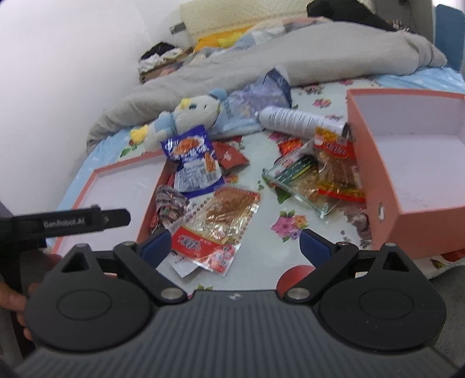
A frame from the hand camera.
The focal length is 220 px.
<question>To increase the gap between the plush toy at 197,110 and the white tube by moving only the plush toy, do I sweep it left or right in the image?</question>
<answer>left</answer>
<question>Does a tool sliding straight from the white tube to the plush toy move toward the image's right edge?</question>
<answer>no</answer>
<question>When a scanner sweeps this picture from top to bottom, does it reach the blue packet at 197,176 earlier than the plush toy?</question>
<answer>no</answer>
